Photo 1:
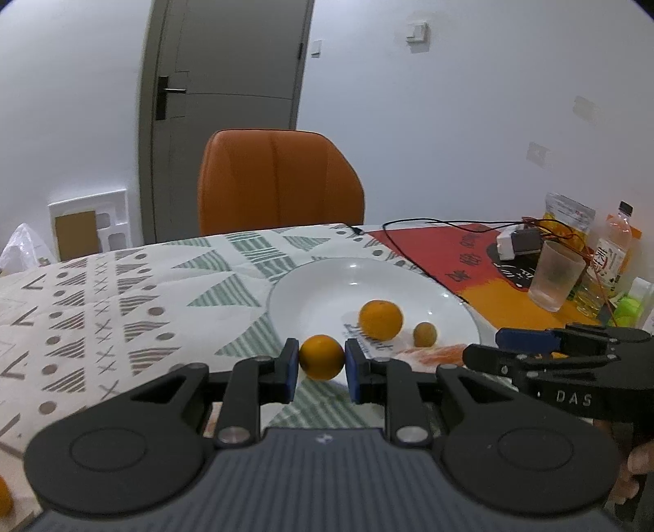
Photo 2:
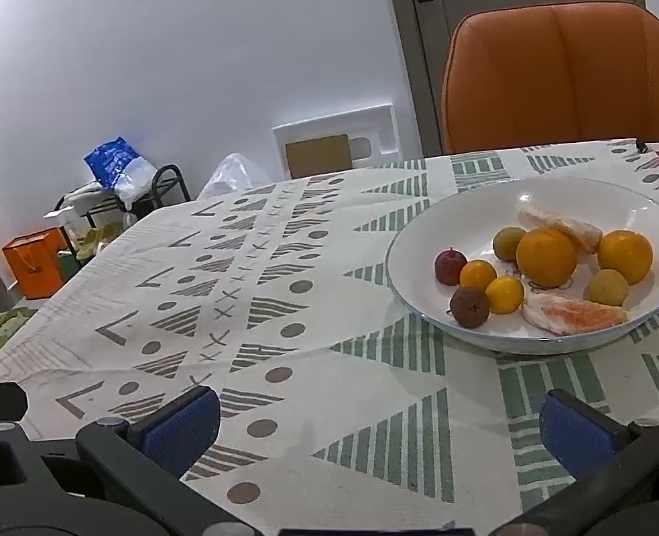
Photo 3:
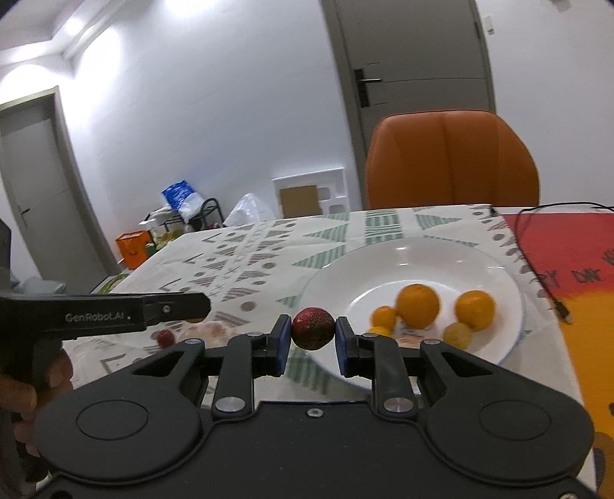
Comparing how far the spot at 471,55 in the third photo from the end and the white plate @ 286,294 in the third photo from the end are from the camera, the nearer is the white plate @ 286,294 in the third photo from the end.
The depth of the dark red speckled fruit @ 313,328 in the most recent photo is 129 millimeters.
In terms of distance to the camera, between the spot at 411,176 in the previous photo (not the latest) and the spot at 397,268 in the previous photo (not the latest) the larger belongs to the spot at 411,176 in the previous photo (not the latest).
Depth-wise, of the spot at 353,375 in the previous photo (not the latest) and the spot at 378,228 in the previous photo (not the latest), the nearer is the spot at 353,375 in the previous photo (not the latest).
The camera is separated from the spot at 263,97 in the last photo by 1547 millimeters.
